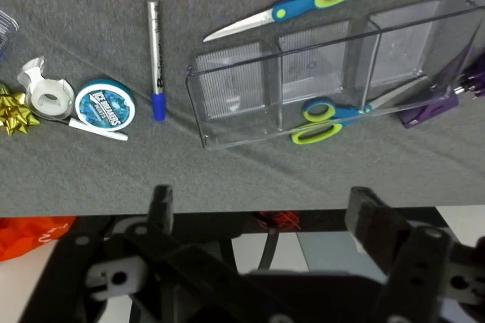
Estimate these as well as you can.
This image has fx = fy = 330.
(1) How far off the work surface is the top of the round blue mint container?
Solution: It reaches 1.7cm.
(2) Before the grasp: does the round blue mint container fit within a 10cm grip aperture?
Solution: Yes
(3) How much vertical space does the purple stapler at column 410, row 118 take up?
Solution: Its top is 2.9cm up.
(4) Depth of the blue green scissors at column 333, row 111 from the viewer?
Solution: I'd say 49.4cm.
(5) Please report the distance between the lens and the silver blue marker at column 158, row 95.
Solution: The silver blue marker at column 158, row 95 sits about 43.8cm away.
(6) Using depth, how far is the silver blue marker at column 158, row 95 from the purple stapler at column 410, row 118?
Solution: Looks like 38.4cm.
